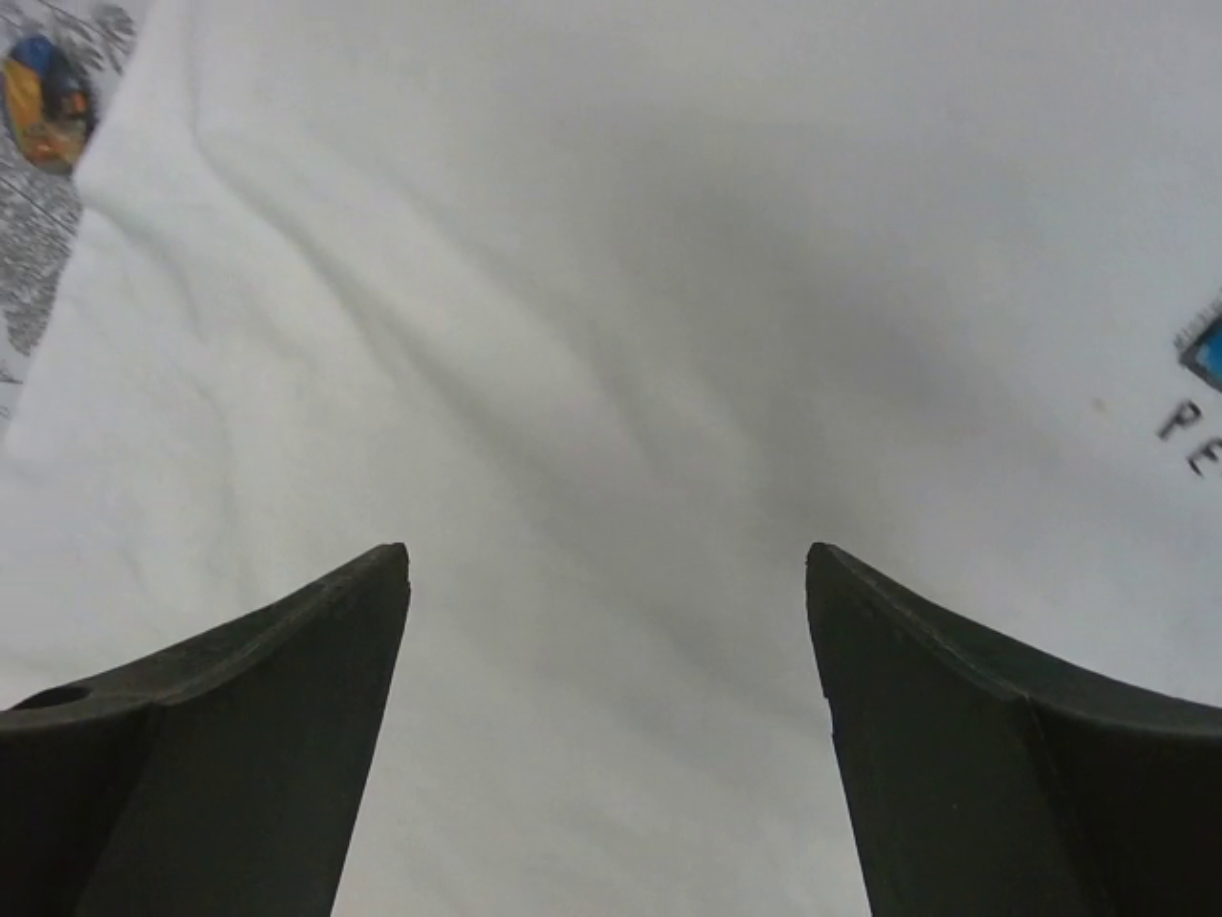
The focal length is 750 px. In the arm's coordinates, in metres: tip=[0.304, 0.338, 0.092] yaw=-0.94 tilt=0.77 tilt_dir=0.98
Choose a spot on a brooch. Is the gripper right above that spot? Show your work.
Brooch: at (48, 100)
Spot straight below the gripper: (687, 496)
Offset right in the image ≈ -0.229 m
Offset up in the image ≈ 0.129 m
Image right, in the arm's axes = (cos(yaw), sin(yaw)) = (cos(-0.94), sin(-0.94)) = (0.590, -0.808)
Image up, in the arm's axes = (-sin(yaw), cos(yaw)) = (0.808, 0.590)
Move = offset right * image right + offset up * image up = -0.229 * (0.590, -0.808) + 0.129 * (0.808, 0.590) = (-0.031, 0.261) m
Target = tip + move = (0.304, 0.338) + (-0.031, 0.261) = (0.273, 0.599) m
Distance to move = sqrt((-0.031)^2 + 0.261^2) = 0.263 m
Lined up (within 0.02 m)? 0.263 >= 0.02, so no
